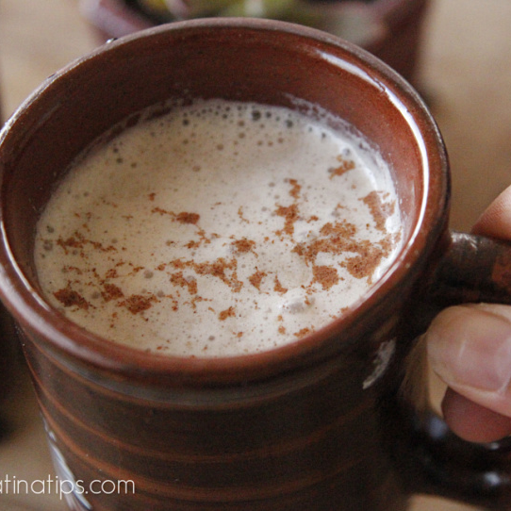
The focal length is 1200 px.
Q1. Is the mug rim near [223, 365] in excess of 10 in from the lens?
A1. no

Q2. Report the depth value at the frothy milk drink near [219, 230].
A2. 9.5 in

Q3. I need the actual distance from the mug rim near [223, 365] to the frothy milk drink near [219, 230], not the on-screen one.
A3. 2.3 in

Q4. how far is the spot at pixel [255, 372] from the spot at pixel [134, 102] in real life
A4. 3.5 in

